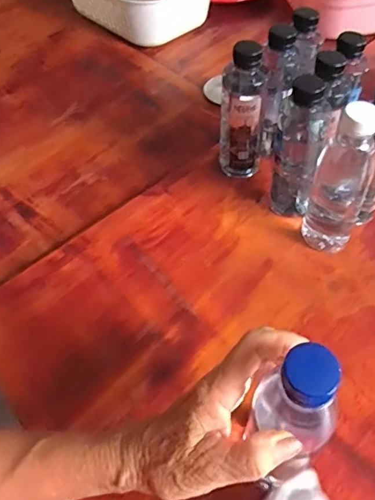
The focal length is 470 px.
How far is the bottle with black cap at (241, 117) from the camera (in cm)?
56.5
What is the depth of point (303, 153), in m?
0.486
